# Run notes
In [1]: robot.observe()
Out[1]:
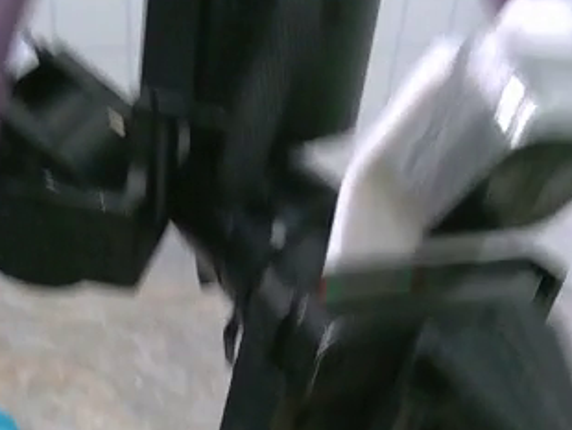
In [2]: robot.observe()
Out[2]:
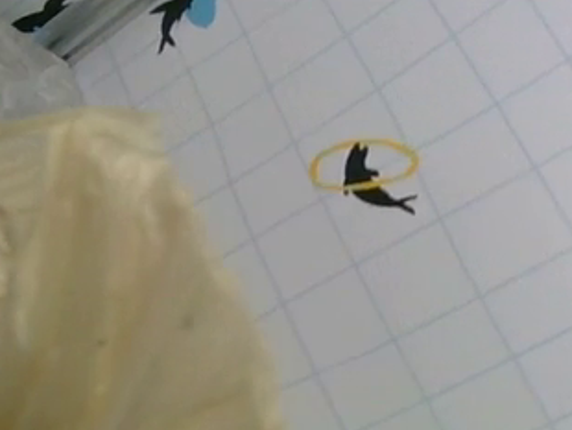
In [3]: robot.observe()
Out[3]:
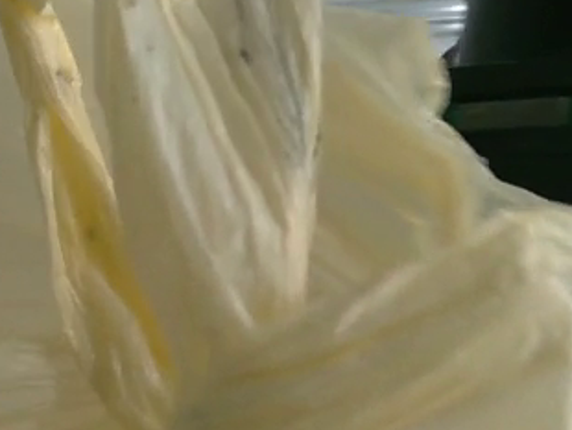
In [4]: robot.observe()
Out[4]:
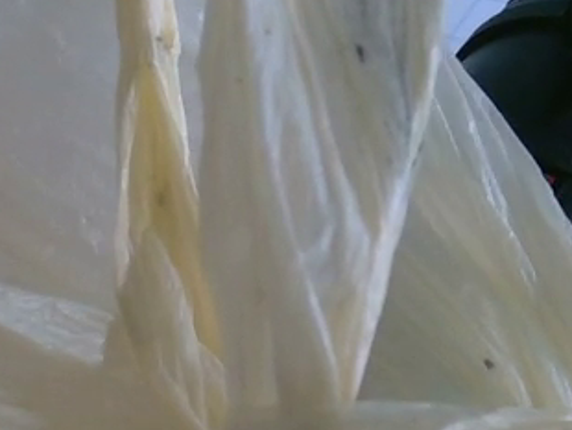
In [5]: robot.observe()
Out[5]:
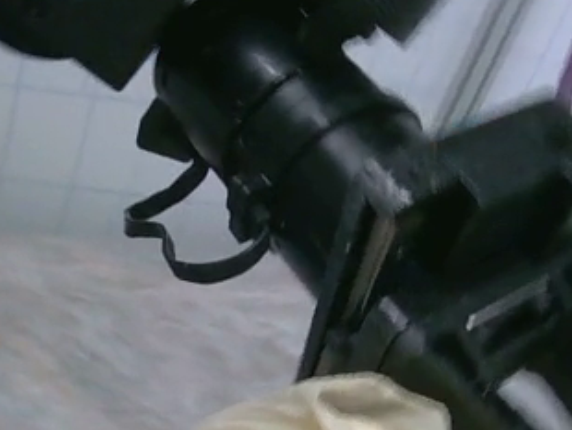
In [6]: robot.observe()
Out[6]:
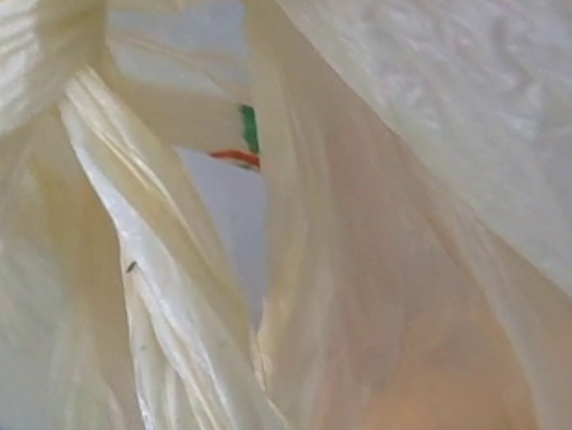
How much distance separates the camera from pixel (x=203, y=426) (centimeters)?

8.8 cm

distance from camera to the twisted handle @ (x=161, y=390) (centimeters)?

9.3 cm

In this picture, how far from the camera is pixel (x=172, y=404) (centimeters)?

9.1 cm

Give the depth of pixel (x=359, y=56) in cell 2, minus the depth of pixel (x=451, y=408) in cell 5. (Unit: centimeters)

58.5 cm

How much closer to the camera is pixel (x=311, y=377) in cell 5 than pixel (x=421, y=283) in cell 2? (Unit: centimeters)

45.9 cm

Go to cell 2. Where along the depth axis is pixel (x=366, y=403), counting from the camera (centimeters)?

65.5 cm

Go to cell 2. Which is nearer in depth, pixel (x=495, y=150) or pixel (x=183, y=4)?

Pixel (x=495, y=150)

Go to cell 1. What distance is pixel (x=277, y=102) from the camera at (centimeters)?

22.0 cm

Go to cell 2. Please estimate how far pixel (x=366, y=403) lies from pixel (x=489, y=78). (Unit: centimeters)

32.0 cm

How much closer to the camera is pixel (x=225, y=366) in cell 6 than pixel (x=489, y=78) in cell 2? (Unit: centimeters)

59.9 cm

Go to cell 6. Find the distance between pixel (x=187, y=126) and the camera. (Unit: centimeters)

19.9 cm

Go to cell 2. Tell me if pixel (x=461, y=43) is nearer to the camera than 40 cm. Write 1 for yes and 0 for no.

0

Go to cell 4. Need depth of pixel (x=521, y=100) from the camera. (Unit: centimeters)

14.2 cm

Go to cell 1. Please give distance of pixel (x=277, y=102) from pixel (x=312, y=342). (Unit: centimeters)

8.5 cm

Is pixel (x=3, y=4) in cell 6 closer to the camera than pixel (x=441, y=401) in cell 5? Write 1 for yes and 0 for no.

1

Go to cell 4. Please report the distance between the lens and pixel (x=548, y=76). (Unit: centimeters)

14.5 cm

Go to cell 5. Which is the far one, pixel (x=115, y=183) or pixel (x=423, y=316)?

Pixel (x=115, y=183)

